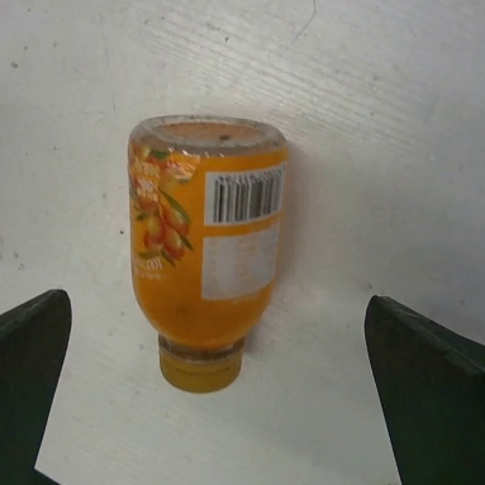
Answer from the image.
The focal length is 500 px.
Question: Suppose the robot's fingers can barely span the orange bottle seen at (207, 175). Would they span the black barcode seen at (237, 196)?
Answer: yes

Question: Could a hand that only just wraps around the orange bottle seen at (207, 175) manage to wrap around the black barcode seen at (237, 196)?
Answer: yes

